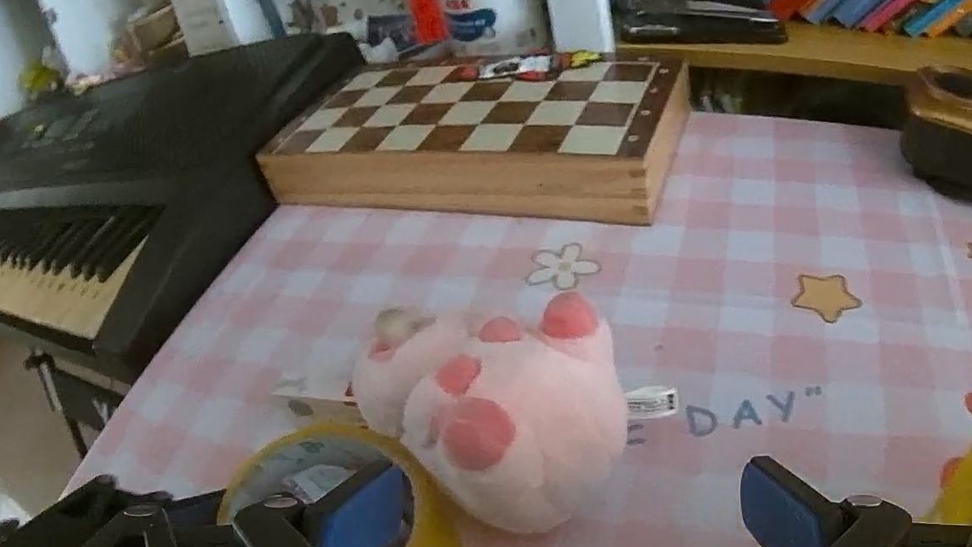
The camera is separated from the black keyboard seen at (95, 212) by 475 mm.
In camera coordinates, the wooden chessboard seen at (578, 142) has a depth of 348 mm.
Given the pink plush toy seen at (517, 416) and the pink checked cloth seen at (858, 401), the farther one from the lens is the pink checked cloth.
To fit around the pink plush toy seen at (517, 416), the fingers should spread 93 mm.
